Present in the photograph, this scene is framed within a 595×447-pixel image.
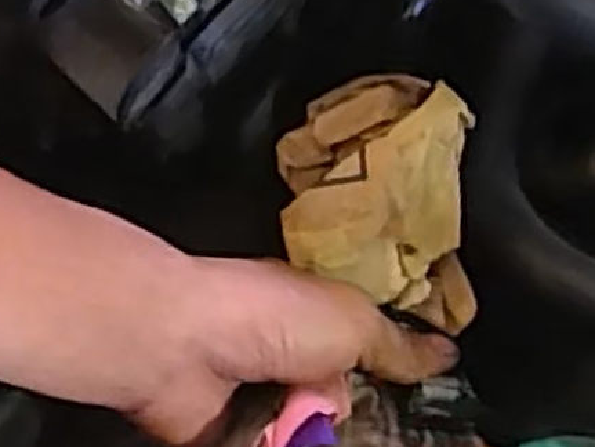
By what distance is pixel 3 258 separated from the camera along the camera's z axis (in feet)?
1.022

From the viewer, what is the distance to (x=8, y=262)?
0.313 m

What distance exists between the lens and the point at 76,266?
33.0cm

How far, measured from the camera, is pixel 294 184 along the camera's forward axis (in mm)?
413

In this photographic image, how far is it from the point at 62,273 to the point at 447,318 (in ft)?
0.585

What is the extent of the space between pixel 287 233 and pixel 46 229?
0.116 m

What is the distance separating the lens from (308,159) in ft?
1.351

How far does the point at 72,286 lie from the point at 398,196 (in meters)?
0.132

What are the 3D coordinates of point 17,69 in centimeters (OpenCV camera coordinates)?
(-11.4, -6.3, 43.2)

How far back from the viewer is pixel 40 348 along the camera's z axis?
32.9cm

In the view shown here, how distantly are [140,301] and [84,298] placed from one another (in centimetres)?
2.0

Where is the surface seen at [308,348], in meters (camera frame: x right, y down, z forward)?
(0.004, 0.043, 0.374)

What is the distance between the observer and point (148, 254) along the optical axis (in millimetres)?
351

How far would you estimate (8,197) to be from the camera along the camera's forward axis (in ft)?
1.039

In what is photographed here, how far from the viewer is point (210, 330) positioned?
0.357 m

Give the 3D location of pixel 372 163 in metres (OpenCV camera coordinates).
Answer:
(0.027, -0.022, 0.400)

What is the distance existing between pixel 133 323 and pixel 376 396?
12.9 centimetres

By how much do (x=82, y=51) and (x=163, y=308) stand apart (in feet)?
0.349
